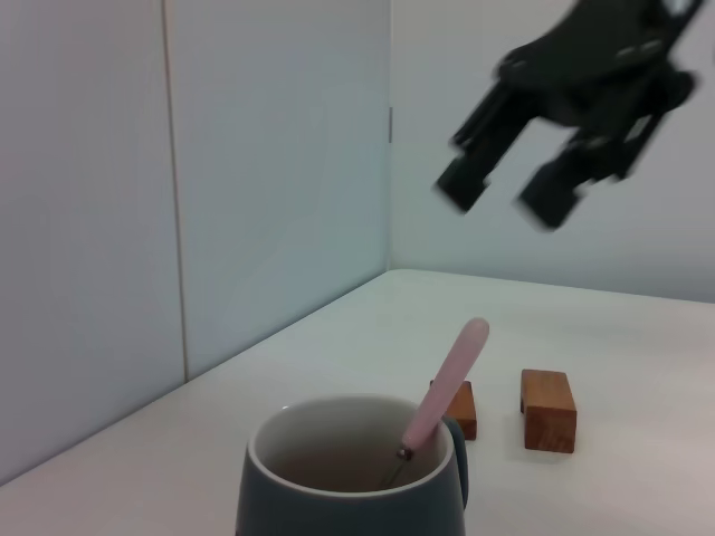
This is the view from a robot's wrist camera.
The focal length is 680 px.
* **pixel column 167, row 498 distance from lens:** 0.379 m
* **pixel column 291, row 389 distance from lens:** 0.519 m
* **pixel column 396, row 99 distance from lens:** 0.834 m
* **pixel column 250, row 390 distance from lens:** 0.517 m
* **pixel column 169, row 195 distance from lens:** 0.492 m
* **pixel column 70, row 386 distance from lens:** 0.429 m
